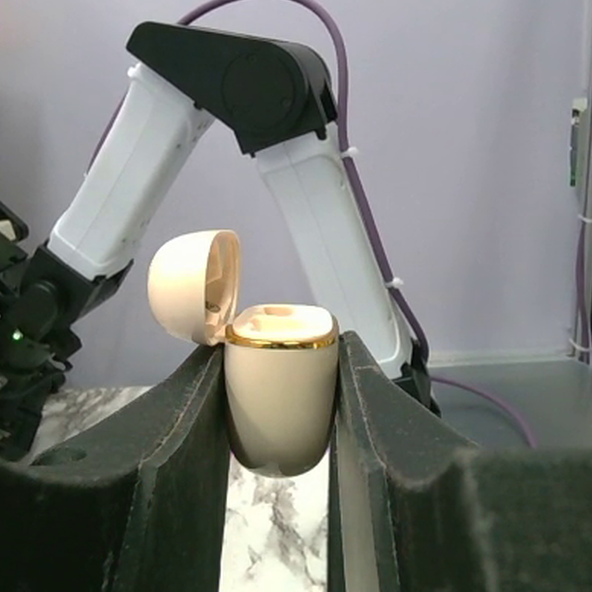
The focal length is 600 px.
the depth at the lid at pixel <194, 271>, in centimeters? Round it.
12
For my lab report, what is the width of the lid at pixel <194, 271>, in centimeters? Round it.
2
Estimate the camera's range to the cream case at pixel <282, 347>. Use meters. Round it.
0.12
